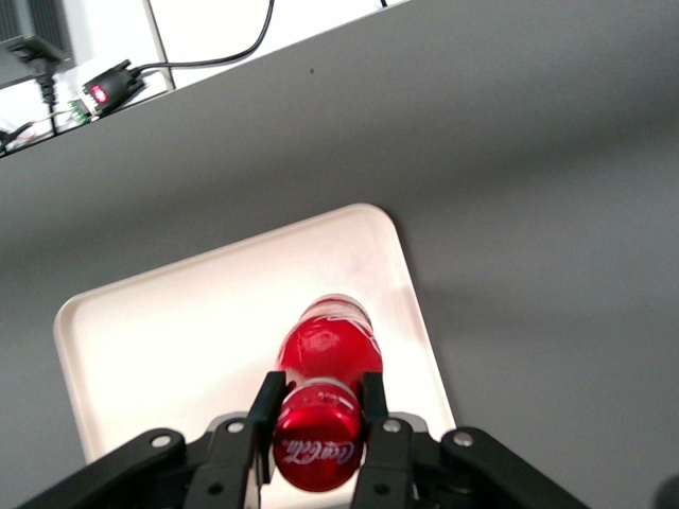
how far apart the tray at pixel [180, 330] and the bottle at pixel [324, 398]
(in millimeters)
Looks like 334 mm.
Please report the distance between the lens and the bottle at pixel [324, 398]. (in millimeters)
116 mm, roughly.
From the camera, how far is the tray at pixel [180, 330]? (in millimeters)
Roughly 409 mm.
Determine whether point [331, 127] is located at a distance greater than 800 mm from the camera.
No.
